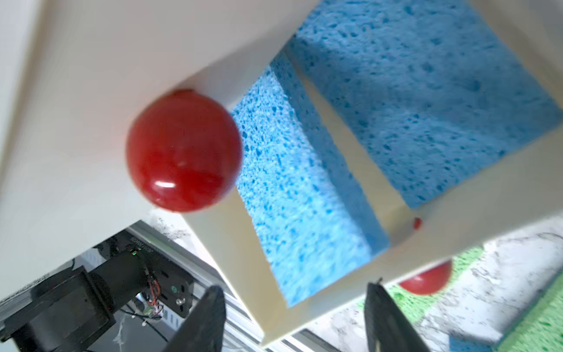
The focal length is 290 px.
<question>Estimate the true distance between point (379,140) and point (55,86). I need it in inches.</question>
<answer>Just about 5.2 inches.</answer>
<question>Compared to point (55,86), how much farther from the lens is point (390,10)? I need it in inches.</question>
<answer>Looks like 2.8 inches.</answer>
<question>Can you measure point (390,10) to point (31,335)? I need it in inches.</question>
<answer>approx 17.9 inches</answer>
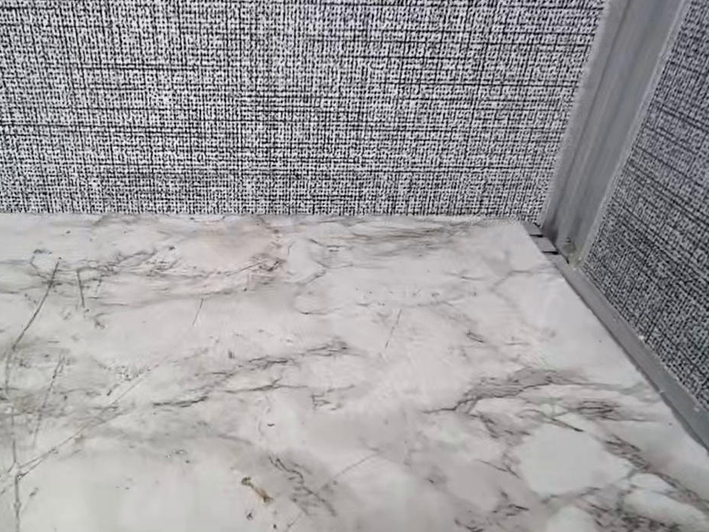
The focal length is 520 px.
<question>Estimate the true distance between point (618,216) and point (449,490). I need it in inches.</question>
<answer>Just about 11.8 inches.</answer>
<question>Compared to point (107,393), how much farther from the lens is point (618,216)? I need it in inches.</question>
<answer>Looks like 7.6 inches.</answer>
<question>Can you measure point (6,114) to point (388,253)? I need it in inches.</question>
<answer>approx 12.5 inches</answer>
